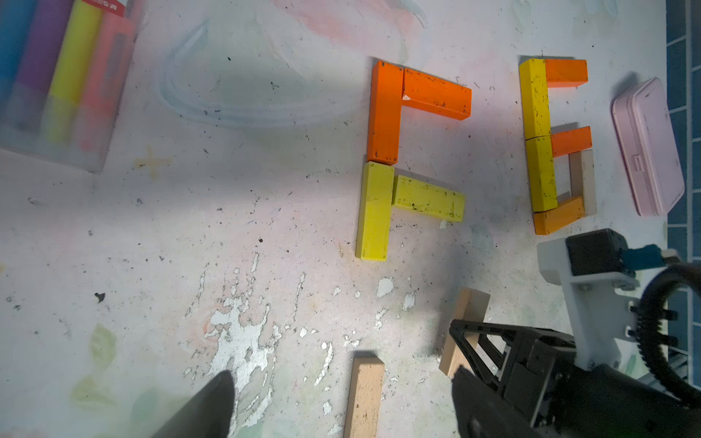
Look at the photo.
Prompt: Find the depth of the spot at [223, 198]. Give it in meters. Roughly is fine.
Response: 0.21 m

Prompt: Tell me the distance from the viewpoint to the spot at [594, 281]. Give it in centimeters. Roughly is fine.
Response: 17 cm

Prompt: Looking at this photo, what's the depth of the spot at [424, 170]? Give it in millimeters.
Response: 274 mm

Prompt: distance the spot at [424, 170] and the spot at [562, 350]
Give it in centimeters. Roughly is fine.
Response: 19 cm

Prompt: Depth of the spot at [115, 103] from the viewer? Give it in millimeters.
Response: 179 mm

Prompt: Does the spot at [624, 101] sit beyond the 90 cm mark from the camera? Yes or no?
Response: no

